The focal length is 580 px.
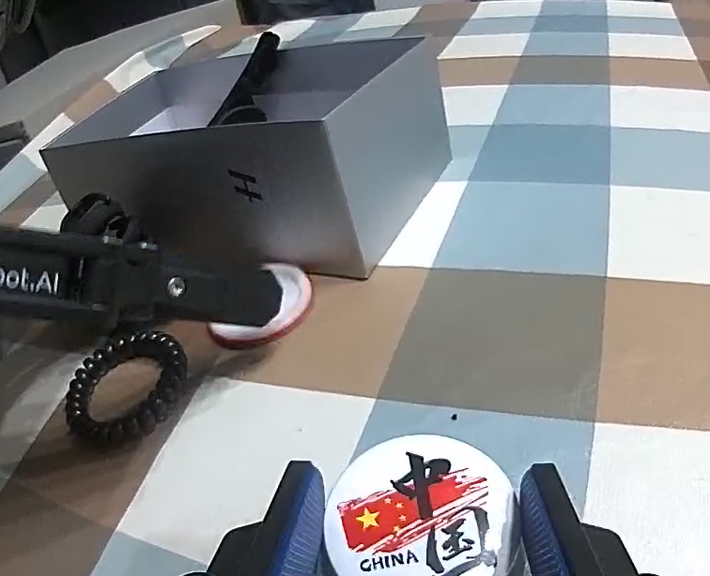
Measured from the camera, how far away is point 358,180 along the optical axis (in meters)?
0.20

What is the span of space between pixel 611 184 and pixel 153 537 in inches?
8.62

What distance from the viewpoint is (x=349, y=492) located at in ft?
0.40

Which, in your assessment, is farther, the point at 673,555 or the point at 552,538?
the point at 673,555

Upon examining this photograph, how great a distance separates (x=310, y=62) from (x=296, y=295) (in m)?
0.13

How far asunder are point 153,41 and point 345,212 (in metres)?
0.51

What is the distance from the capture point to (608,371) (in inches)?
6.06

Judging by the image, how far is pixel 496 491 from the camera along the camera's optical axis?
116 millimetres

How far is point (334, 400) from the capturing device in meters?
0.17

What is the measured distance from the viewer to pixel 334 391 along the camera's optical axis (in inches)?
6.90

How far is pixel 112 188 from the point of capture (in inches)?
9.45

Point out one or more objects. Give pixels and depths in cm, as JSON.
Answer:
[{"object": "grey box", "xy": [260, 189], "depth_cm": 20.8}, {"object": "China badge", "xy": [419, 544], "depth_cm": 11.0}]

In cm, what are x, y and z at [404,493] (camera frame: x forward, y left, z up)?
(11.8, -1.0, -4.4)

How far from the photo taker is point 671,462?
12.5cm

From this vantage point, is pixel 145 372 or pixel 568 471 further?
pixel 145 372

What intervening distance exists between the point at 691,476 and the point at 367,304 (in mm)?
121

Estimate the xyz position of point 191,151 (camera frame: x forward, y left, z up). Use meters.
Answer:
(0.209, 0.063, 0.052)

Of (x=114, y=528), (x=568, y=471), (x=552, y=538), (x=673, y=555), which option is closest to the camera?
(x=552, y=538)
